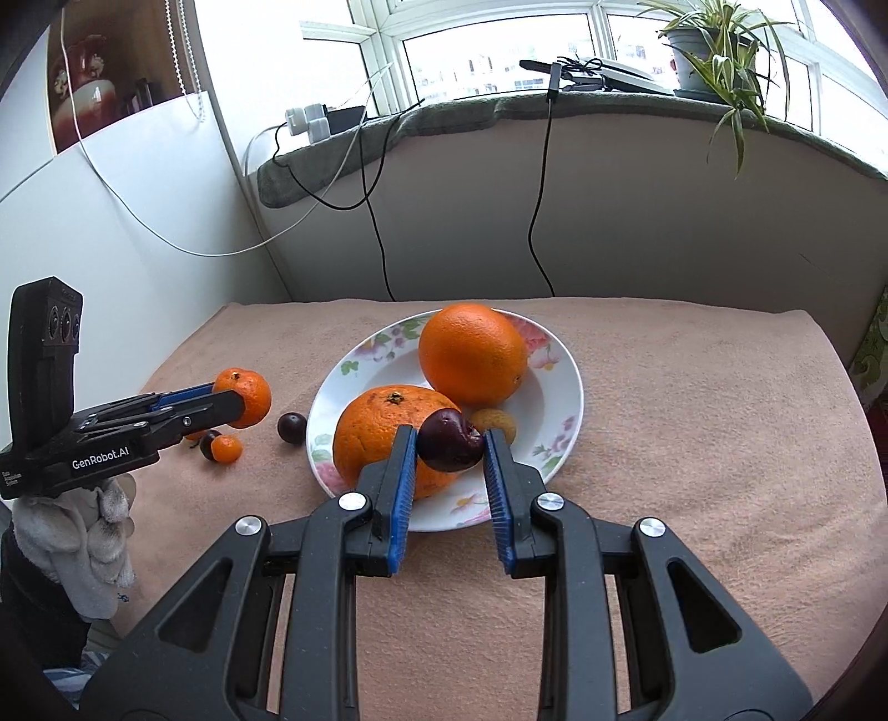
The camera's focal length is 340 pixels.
**Question:** Flicking between left and right images of a stereo camera here, which would appear to jump less: the dark plum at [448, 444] or the small tan fruit at [485, 419]?
**Answer:** The small tan fruit

**Question:** If someone wrongly assumed the tangerine at [473, 354] and the dark plum were equally far from the camera, would they overestimate or underestimate how big the dark plum is compared with the tangerine at [473, 354]?
**Answer:** Overestimate

